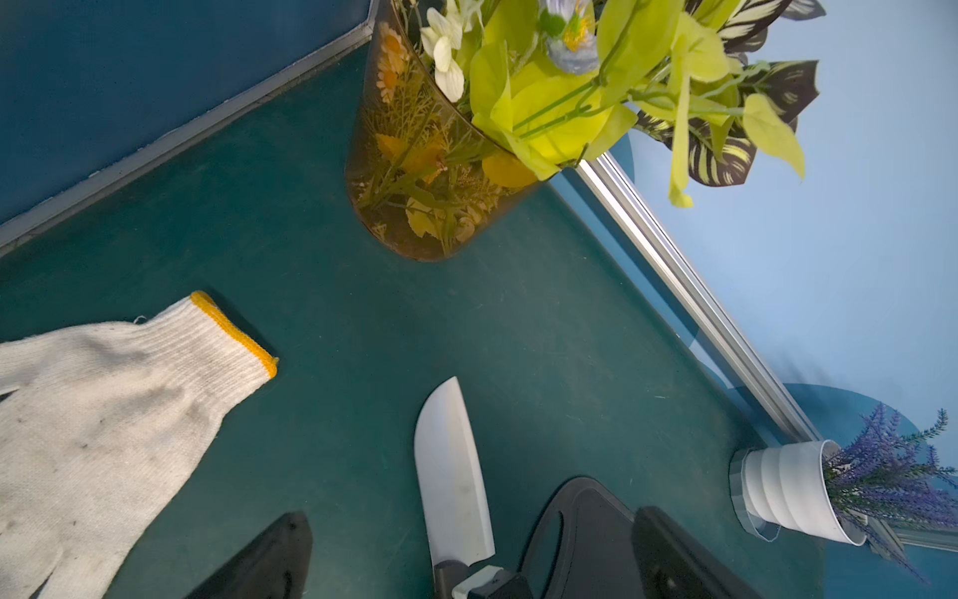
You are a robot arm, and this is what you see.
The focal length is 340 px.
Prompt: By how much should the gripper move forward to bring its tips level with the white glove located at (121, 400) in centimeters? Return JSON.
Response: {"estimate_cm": 9.6}

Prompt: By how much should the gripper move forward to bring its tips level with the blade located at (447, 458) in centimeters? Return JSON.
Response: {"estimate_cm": 15.1}

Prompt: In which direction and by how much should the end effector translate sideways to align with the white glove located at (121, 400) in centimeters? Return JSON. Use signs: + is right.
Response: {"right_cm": -21.1}

